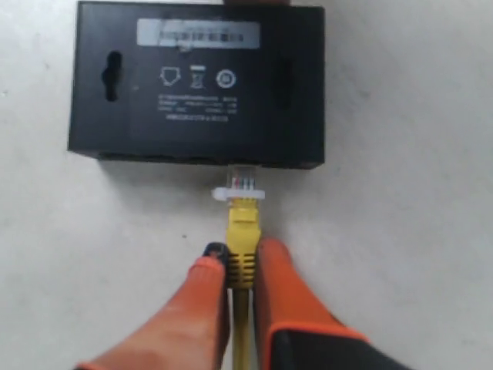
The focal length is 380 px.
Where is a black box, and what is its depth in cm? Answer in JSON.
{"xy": [182, 84], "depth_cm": 12.2}
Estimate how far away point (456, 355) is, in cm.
13.8
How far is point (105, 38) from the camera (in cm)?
12.4
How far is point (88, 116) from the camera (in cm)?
12.1
